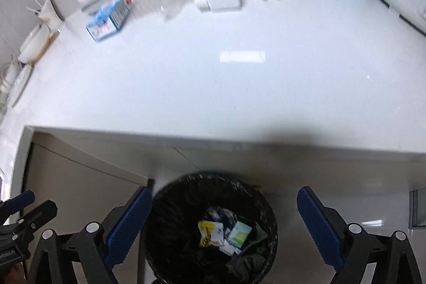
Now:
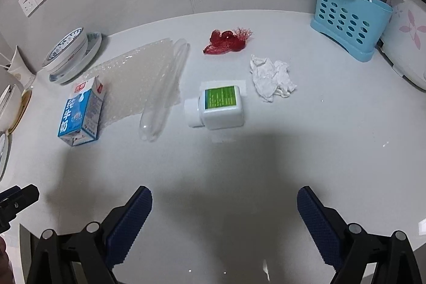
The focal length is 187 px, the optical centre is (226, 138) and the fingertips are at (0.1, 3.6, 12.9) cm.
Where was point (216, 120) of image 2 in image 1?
out of view
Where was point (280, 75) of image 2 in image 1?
out of view
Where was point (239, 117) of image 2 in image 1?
out of view
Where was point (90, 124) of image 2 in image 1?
[117, 18]
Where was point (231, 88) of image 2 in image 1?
out of view
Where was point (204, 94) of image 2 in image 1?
out of view
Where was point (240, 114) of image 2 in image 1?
out of view
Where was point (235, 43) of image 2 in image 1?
out of view
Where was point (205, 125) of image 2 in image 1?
[210, 5]
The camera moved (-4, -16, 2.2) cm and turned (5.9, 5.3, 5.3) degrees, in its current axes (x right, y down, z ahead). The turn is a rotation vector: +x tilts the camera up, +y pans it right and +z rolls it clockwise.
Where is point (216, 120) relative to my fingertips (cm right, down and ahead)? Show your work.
In image 1: out of view, so can't triangulate
Estimated depth: about 21.9 cm
Right of the camera = (x - centre x) * depth / focal length = (216 - 226) * 21.9 / 187 = -1.2 cm
Down from the camera = (y - centre y) * depth / focal length = (120 - 138) * 21.9 / 187 = -2.1 cm
Offset = (right, down, depth) - fingertips = (-1.2, -2.1, 21.9) - (0.1, 3.6, 12.9) = (-1.3, -5.7, 9.0) cm
Between the fingers? no
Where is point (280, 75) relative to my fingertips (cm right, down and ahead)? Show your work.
In image 1: out of view, so can't triangulate
Estimated depth: about 25.0 cm
Right of the camera: about 7.9 cm
Down from the camera: about -9.1 cm
Offset = (right, down, depth) - fingertips = (7.9, -9.1, 25.0) - (0.1, 3.6, 12.9) = (7.8, -12.7, 12.1) cm
Between the fingers? no
